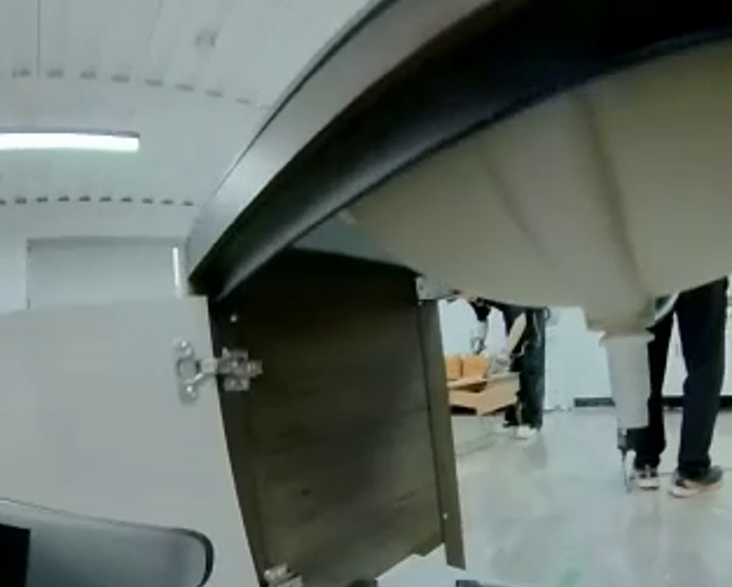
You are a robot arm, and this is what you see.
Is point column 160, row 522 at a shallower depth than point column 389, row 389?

yes

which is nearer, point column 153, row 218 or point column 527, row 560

point column 527, row 560

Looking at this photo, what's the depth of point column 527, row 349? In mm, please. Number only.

2121

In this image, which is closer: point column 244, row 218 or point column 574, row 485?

point column 244, row 218

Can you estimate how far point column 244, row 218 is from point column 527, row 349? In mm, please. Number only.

2181

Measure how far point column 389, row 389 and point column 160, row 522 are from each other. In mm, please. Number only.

377

